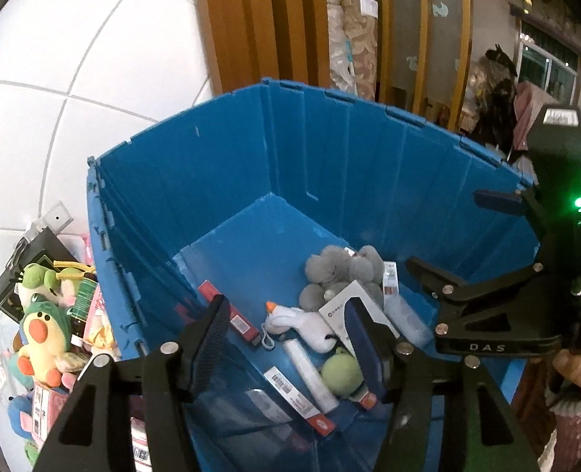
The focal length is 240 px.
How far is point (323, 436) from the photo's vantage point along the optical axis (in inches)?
10.25

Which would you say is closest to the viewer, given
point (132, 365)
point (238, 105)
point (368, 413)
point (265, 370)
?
point (132, 365)

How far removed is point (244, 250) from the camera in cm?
53.5

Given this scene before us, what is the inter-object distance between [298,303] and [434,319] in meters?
0.272

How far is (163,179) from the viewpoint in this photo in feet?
1.412

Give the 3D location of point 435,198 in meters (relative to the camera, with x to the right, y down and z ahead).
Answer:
(0.218, -0.057, 0.316)

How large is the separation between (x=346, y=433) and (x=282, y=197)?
0.549m

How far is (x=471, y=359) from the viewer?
0.063 m

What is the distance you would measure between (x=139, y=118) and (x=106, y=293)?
67.8 cm

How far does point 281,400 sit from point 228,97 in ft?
1.823

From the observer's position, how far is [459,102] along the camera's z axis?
0.848 metres

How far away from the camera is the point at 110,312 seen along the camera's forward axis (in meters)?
0.133

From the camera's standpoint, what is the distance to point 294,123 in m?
0.459

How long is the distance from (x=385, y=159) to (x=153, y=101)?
0.680 meters

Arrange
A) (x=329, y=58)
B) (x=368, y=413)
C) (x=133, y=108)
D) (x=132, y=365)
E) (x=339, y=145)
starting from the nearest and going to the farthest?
(x=132, y=365), (x=368, y=413), (x=339, y=145), (x=133, y=108), (x=329, y=58)

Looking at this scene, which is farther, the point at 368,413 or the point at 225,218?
the point at 225,218

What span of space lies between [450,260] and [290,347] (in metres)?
0.299

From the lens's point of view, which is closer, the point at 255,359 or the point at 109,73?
the point at 255,359

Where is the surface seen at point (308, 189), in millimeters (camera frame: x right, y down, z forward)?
(41, -104, 538)

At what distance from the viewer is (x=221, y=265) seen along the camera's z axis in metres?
0.511

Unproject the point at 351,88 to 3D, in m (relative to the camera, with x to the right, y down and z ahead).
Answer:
(0.266, -0.636, 0.892)

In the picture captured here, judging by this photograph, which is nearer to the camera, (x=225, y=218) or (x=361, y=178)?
(x=361, y=178)

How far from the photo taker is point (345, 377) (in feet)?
1.034
